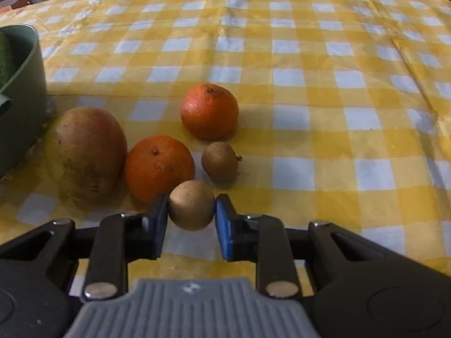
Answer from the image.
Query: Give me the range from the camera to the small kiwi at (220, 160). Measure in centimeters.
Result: About 20.2 cm.
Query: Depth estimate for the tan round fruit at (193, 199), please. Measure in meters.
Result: About 0.133 m.
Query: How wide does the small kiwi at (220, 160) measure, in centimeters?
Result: About 2.8 cm.
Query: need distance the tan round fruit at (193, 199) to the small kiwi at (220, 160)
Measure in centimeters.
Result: About 7.2 cm.
